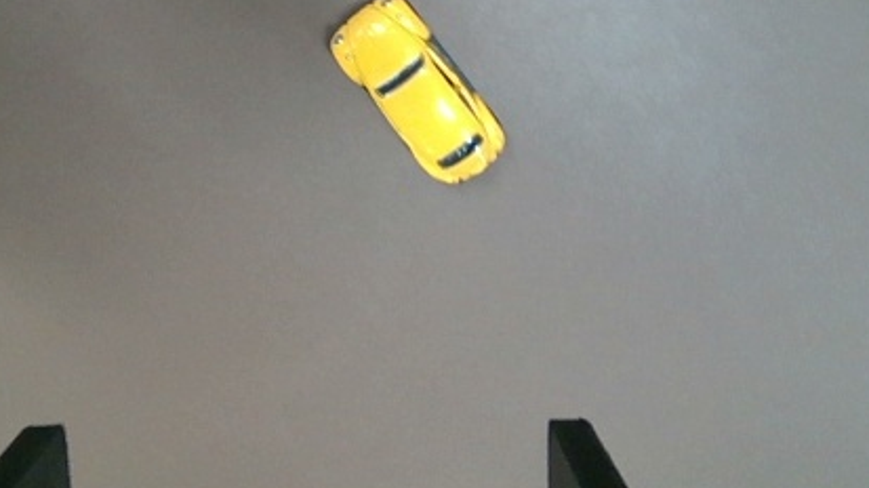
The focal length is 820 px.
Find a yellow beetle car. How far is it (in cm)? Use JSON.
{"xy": [386, 47], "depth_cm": 38.4}
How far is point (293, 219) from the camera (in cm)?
45.0
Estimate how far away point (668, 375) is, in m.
0.458
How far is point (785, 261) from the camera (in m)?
0.437
